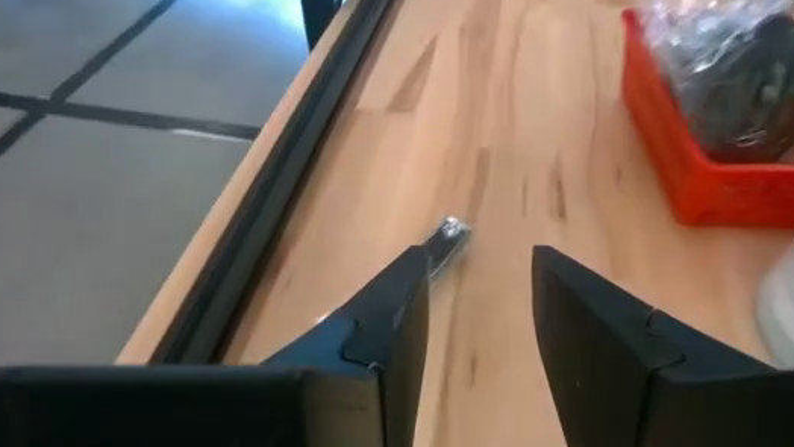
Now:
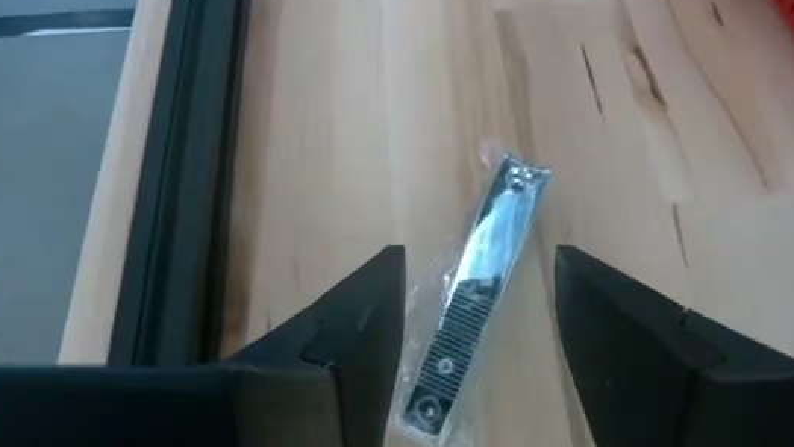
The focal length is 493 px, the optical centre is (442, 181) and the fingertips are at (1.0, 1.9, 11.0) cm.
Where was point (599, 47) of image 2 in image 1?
[535, 180]
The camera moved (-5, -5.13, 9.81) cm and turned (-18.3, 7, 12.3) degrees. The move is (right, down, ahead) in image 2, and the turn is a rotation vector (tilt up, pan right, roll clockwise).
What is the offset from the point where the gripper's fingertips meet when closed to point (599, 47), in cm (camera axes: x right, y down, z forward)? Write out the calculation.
Same point in image 1: (535, 180)
Lens distortion: small
With the camera's turn undone = (535, 180) rotated by (18.3, -7, -12.3) degrees = (457, 5)
Disparity in x = 457 - 599 = -142 px
Pixels from centre = 457 - 442 = 15 px
Depth = (focal length · move right - pixels from centre · move ahead) / disparity = (493 · (-5) - 15 · 9.81) / (-142) = (-2465 - 147.15) / (-142) = -2612.15 / (-142) = 18.4 cm
Right of the camera = (x - centre x) · depth / focal length = (599 - 442) · 18.4 / 493 = 5.9 cm
Down from the camera = (y - centre y) · depth / focal length = (47 - 181) · 18.4 / 493 = -5.0 cm
Offset = (right, down, depth) - fingertips = (5.9, -5.0, 18.4) - (1.0, 1.9, 11.0) = (4.9, -6.9, 7.4) cm
Between the fingers? no
